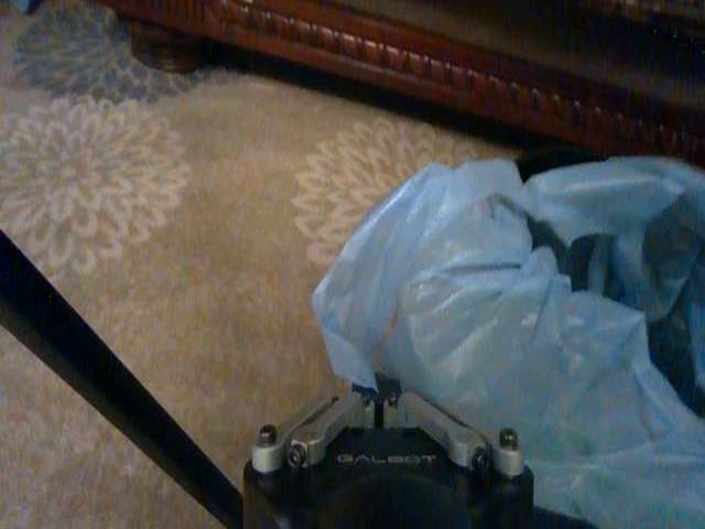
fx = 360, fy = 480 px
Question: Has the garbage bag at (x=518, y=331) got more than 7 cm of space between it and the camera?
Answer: Yep

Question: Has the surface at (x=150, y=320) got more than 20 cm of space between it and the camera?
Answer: Yep

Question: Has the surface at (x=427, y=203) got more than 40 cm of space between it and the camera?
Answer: Nope

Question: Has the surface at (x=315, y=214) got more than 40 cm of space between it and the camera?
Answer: Yep

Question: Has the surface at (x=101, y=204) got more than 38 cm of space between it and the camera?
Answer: Yep

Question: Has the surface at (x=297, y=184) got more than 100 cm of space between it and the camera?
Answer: Nope

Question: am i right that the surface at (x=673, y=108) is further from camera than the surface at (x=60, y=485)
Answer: Yep

